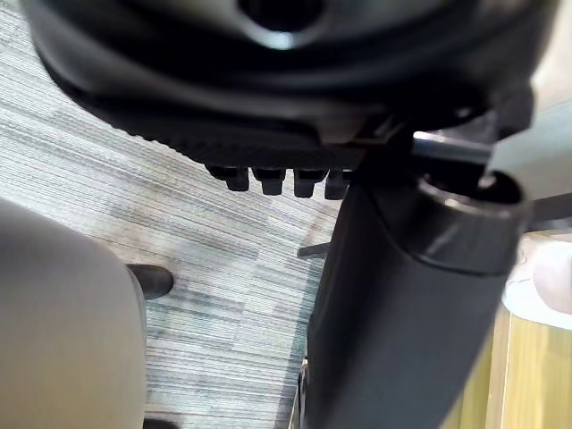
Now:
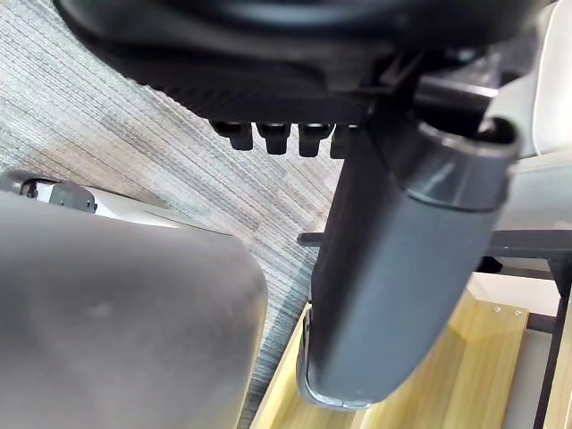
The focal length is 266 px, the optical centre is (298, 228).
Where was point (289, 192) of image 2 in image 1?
[278, 216]
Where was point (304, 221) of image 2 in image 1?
[299, 236]
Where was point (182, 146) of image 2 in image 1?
[175, 209]
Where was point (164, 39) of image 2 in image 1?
on the gripper
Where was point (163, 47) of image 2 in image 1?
on the gripper
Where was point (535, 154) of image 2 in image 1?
hidden
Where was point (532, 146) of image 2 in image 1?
hidden
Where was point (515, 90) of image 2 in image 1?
hidden
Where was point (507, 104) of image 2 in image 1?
hidden
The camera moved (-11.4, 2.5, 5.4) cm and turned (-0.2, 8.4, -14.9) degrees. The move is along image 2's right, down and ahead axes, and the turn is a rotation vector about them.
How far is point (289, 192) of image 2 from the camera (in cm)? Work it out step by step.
Same point in image 1: (278, 216)
Lens distortion: small
Without the rotation = (278, 216) rotated by (0.2, -8.4, 14.9) degrees = (243, 205)
Parallax in x = 243 − 289 = -46 px
Pixels from centre = 243 − 298 = -55 px
Depth = (focal length × move right − pixels from centre × move ahead) ÷ parallax = (266 × (-11.4) − (-55) × 5.4) ÷ (-46) = (-3032.4 − (-297)) ÷ (-46) = -2735.4 ÷ (-46) = 59.5 cm
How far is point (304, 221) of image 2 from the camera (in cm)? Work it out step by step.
Same point in image 1: (299, 236)
Lens distortion: small
Without the rotation = (299, 236) rotated by (0.2, -8.4, 14.9) degrees = (258, 230)
Parallax in x = 258 − 304 = -46 px
Pixels from centre = 258 − 298 = -40 px
Depth = (focal length × move right − pixels from centre × move ahead) ÷ parallax = (266 × (-11.4) − (-40) × 5.4) ÷ (-46) = (-3032.4 − (-216)) ÷ (-46) = -2816.4 ÷ (-46) = 61.2 cm
